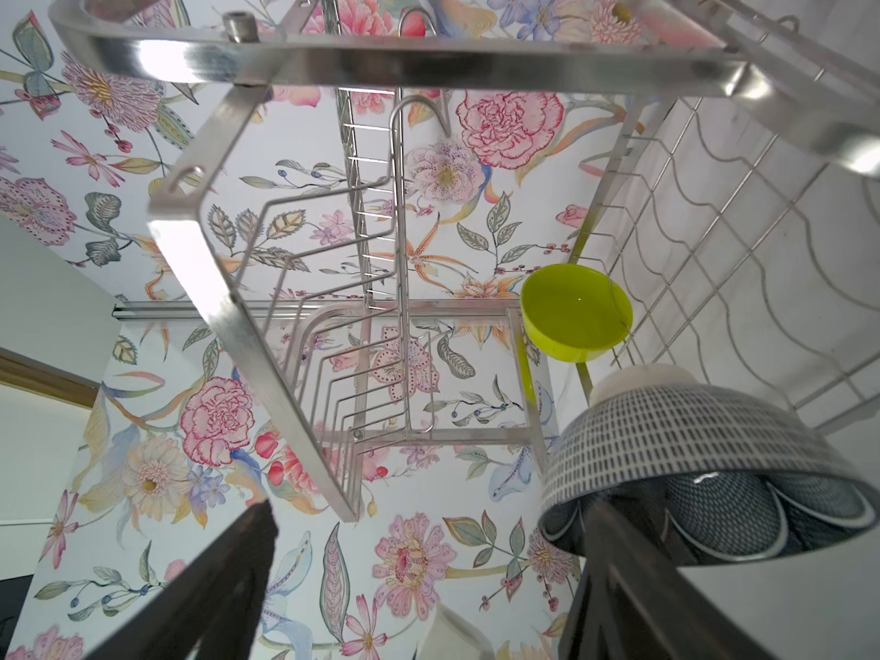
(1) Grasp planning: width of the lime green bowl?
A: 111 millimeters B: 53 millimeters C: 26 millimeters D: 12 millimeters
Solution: A
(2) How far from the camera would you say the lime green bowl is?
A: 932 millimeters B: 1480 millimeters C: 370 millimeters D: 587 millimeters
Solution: C
